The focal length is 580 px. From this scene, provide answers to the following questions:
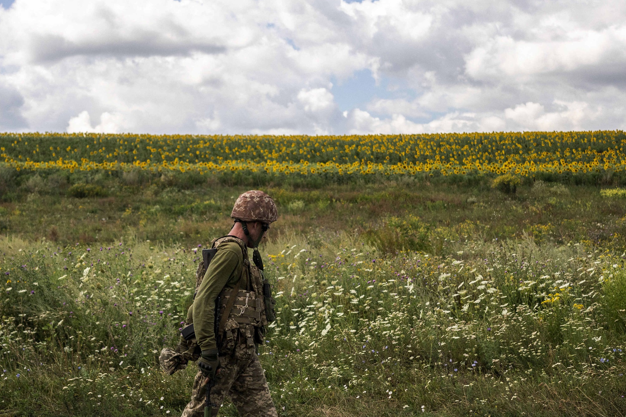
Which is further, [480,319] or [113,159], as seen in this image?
[113,159]

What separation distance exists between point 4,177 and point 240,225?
29128mm

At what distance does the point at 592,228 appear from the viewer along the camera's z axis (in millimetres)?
16258

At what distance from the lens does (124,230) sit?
17.5m

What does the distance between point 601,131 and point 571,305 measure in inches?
1962

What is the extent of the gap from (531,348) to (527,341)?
0.77ft

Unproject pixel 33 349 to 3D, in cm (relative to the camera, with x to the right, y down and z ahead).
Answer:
(-365, 185, 729)

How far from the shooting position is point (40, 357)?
7240 millimetres

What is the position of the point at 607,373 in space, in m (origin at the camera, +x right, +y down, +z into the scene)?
(3.27, 1.85, 6.71)

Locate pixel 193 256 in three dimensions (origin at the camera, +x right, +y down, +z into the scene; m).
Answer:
(-2.36, 0.95, 11.17)

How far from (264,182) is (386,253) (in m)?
17.3

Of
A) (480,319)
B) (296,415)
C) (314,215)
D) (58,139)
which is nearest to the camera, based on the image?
(296,415)

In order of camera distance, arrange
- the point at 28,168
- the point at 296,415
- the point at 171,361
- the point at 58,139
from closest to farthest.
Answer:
1. the point at 171,361
2. the point at 296,415
3. the point at 28,168
4. the point at 58,139

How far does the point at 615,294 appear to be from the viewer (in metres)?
8.75

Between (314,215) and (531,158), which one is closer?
(314,215)

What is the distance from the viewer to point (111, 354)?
7.49 meters

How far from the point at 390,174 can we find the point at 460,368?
82.4 feet

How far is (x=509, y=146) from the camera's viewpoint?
149ft

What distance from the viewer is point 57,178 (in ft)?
95.4

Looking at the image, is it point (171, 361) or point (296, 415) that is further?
point (296, 415)

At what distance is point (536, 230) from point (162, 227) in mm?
10847

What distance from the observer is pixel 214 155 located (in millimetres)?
45876

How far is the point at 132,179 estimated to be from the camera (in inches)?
1170
